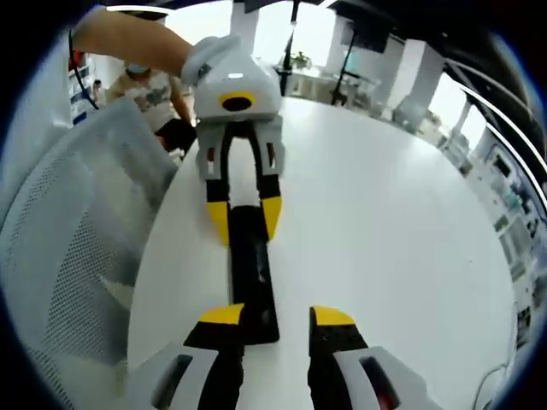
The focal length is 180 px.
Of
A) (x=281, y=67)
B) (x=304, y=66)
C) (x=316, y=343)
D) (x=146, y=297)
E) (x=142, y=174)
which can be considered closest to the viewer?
(x=316, y=343)

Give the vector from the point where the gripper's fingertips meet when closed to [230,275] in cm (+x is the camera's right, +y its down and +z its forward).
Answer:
(-5.8, 0.4, 4.6)

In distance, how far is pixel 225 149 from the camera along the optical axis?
0.17m

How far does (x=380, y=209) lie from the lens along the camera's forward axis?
0.26 meters

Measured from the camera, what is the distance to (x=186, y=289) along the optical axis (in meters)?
0.16

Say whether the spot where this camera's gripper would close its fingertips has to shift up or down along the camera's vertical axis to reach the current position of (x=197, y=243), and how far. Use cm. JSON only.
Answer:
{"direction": "up", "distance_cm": 2.7}

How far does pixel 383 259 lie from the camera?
205mm

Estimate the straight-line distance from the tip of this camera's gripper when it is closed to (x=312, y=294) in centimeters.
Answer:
5.6

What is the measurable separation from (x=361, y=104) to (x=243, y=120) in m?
2.28

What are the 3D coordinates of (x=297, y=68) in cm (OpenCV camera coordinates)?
(27.0, -191.7, 172.7)

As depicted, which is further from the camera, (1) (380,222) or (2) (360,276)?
(1) (380,222)

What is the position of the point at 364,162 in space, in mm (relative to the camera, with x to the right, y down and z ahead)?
(191, -119, 344)

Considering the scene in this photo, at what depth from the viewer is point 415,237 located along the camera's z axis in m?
0.24

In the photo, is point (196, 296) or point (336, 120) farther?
point (336, 120)

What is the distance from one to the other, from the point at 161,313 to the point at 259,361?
10.6cm

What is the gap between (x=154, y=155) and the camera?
0.730ft

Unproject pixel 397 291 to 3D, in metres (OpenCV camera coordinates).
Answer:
(0.155, 0.094, 0.178)

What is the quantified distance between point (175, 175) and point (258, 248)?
18.7cm

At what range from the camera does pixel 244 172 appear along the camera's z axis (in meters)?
0.27

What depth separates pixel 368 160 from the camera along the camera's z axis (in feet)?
1.17

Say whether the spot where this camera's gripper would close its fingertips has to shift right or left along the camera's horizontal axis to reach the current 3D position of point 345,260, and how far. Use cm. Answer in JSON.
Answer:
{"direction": "right", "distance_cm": 7.1}

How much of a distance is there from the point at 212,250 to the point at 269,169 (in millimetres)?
106

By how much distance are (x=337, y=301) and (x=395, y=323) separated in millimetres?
87

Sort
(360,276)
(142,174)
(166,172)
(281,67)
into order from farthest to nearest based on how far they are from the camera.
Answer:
(281,67)
(166,172)
(142,174)
(360,276)

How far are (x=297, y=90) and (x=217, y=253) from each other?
85.55 inches

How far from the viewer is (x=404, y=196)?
0.975 ft

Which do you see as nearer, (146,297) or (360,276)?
(146,297)
